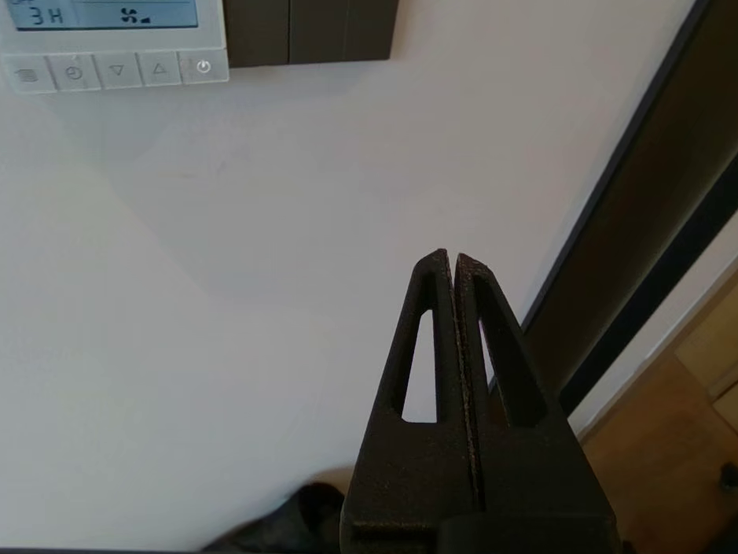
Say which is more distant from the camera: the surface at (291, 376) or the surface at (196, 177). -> surface at (291, 376)
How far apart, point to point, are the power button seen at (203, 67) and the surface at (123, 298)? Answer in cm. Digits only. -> 16.4
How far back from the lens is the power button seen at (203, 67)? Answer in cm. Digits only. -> 23.3
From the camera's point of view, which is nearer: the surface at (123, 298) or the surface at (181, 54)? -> surface at (181, 54)
